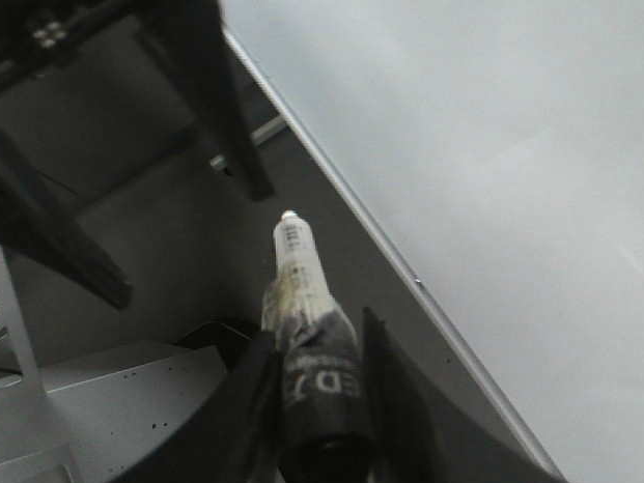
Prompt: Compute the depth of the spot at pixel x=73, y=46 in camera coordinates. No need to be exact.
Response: approximately 140 millimetres

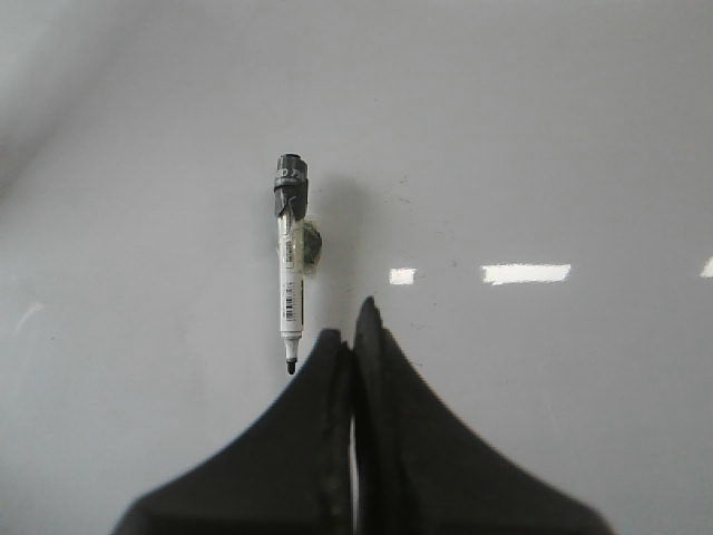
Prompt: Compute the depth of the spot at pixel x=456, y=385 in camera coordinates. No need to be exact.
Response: approximately 352 millimetres

